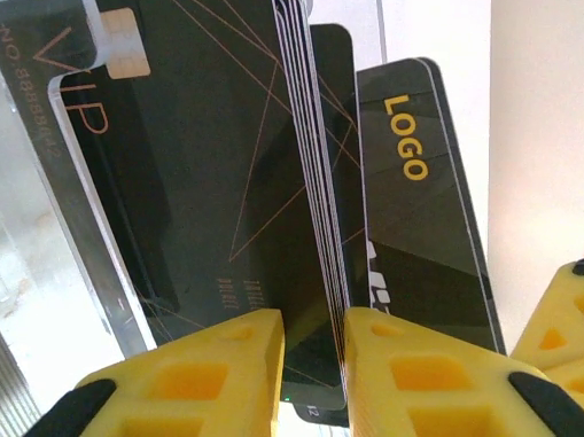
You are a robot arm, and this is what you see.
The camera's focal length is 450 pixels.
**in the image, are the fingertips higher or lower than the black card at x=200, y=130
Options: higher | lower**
lower

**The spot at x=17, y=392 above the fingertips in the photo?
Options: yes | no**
no

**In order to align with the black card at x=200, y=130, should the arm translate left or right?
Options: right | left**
left

